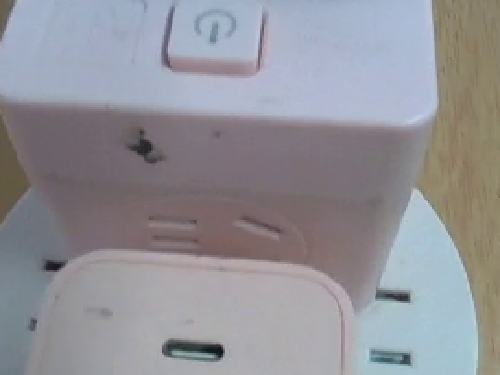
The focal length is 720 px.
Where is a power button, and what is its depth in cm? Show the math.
Position in the image: (216, 30)
Opposite edges: (169, 31), (261, 38)
Span in pixels = sqrt((261 - 169)^2 + (38 - 31)^2) = 92 px
Physical span ≈ 1.2 cm
Distance from the camera = focal length * physical span / span in pixels = 720 * 1.2 / 92 = 9.4 cm
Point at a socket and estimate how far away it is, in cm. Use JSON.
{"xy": [417, 333], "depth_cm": 13.9}
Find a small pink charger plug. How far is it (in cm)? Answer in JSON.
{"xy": [192, 372], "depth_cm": 9.3}
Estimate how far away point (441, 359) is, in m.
0.136
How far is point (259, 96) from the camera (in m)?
0.092
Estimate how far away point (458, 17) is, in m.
0.217
